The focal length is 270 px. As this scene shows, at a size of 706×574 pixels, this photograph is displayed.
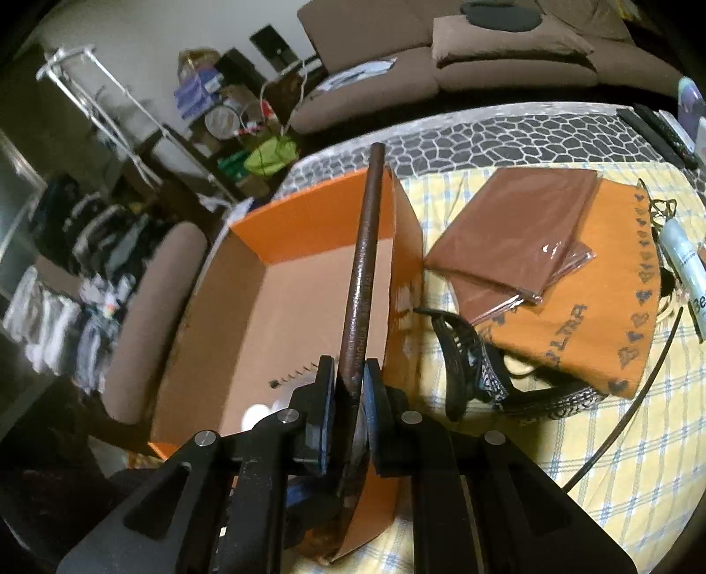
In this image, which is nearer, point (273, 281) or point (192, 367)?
point (192, 367)

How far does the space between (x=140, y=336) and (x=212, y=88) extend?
4.871 feet

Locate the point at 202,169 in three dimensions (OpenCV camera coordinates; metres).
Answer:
(-0.683, -0.586, 1.061)

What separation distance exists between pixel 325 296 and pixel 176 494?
10.59 inches

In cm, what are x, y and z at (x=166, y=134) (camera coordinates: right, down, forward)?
(-81.8, -71.5, 87.0)

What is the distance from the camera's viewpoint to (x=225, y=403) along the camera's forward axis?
304 millimetres

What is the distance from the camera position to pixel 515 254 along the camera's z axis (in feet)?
0.58

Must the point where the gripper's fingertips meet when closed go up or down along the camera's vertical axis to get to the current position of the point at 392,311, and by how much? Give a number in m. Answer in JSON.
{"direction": "up", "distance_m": 0.026}

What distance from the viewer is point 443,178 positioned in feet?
1.04

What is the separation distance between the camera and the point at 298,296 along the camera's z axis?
0.33 m

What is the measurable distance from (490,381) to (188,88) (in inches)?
79.34

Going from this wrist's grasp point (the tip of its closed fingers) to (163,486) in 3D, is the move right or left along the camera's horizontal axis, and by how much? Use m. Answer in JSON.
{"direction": "left", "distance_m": 0.048}

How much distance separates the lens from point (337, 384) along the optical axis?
11.1 cm

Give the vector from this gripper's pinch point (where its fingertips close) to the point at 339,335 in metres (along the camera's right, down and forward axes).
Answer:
(-0.008, 0.006, 0.145)

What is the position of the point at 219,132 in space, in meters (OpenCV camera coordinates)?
(-0.785, -0.985, 1.323)

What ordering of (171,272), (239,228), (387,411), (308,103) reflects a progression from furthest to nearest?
(308,103) > (171,272) > (239,228) > (387,411)

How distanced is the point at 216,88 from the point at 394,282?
1784mm

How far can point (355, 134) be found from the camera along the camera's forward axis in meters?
0.94

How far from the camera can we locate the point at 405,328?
0.585ft

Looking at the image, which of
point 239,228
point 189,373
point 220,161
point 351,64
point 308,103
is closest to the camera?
point 189,373

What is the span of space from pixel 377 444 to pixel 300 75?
1.48 m

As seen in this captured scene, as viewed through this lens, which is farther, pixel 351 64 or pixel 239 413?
pixel 351 64

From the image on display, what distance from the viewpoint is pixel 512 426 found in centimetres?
15.7

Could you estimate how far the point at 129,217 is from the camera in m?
0.78

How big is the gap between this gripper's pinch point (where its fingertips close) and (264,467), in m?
0.08

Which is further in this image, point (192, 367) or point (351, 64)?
point (351, 64)

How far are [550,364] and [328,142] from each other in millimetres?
1123
